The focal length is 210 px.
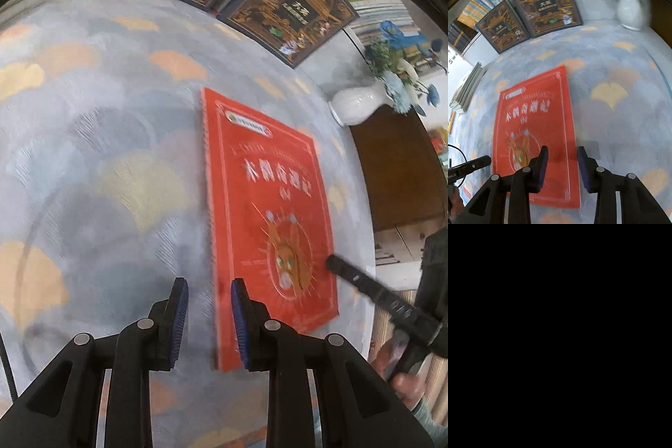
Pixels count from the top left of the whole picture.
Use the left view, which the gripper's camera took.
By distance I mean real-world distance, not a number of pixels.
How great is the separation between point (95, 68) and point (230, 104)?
128 mm

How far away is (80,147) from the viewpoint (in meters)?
0.098

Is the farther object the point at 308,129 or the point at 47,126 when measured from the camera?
the point at 308,129

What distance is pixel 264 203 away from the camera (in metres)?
0.174

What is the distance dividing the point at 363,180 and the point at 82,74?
1.850 ft

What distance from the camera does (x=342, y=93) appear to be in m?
0.386

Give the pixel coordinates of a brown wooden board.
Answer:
(395, 172)

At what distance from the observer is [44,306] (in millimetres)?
72

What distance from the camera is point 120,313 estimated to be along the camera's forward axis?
9.6cm

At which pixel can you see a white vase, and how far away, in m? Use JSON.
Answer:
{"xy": [353, 103], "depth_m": 0.373}

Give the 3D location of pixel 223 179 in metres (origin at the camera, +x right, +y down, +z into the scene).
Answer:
(-0.001, -0.033, 0.153)

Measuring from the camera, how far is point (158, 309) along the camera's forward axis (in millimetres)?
88

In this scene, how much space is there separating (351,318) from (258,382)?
210mm

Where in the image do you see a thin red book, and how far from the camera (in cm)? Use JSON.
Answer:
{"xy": [265, 213], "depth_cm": 17.2}

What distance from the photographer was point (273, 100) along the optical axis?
0.237 m

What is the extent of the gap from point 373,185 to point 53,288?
61.4 cm

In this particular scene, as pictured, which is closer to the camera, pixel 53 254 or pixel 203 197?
pixel 53 254

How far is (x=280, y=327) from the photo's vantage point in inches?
2.95

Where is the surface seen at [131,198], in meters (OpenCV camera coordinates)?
(-0.052, -0.015, 0.113)

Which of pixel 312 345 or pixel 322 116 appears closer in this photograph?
pixel 312 345
